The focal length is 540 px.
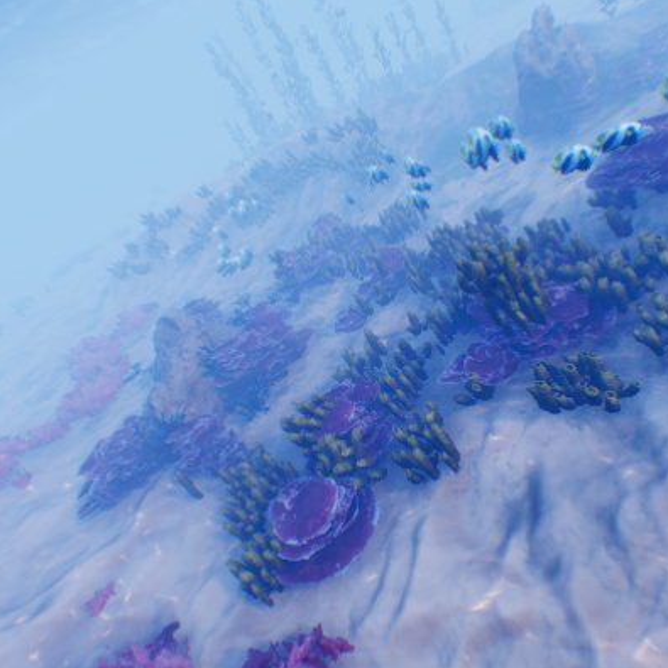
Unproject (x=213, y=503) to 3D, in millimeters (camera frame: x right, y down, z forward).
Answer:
(-2107, 3053, 9659)

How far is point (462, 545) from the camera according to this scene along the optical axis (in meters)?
6.39

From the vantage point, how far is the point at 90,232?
2225 inches

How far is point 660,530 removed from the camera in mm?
5234

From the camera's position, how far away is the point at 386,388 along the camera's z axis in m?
9.08

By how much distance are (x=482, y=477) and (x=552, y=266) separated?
141 inches

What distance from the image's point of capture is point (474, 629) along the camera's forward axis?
550 cm

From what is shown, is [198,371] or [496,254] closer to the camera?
[496,254]

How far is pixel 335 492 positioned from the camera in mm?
7369

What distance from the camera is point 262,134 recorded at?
108ft

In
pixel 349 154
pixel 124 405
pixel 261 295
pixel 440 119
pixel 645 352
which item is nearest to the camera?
pixel 645 352

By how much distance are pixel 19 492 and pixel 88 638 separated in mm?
6148

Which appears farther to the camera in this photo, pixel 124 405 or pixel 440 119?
pixel 440 119

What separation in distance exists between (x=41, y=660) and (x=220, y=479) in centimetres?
373

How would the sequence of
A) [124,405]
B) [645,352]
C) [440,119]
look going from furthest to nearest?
[440,119], [124,405], [645,352]

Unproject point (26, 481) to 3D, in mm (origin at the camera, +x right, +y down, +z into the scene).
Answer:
(-7311, 3589, 13386)

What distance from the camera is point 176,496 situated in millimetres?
10431

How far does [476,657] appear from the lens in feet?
17.3

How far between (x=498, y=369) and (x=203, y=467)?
5.89 meters

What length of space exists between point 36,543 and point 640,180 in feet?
41.8

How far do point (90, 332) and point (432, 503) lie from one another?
20544mm

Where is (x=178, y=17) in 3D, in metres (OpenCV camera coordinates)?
(-17.84, -36.73, 68.31)

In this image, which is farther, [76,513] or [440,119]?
[440,119]
